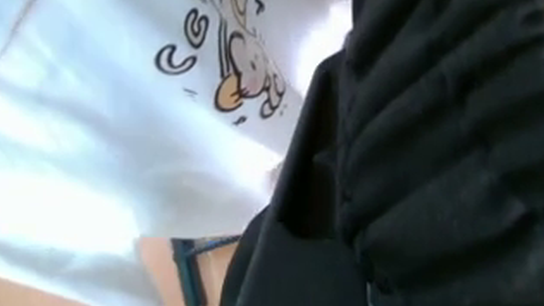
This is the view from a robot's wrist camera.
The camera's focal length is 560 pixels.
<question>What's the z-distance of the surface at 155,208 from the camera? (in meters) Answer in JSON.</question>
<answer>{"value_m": 0.518}</answer>
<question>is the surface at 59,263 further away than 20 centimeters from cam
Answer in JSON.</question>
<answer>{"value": true}</answer>
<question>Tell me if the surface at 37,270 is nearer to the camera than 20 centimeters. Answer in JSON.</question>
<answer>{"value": false}</answer>
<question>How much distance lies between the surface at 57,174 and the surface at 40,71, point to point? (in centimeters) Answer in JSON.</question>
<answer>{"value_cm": 8.3}</answer>
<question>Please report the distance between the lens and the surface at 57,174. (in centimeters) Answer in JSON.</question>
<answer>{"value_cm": 39.6}</answer>
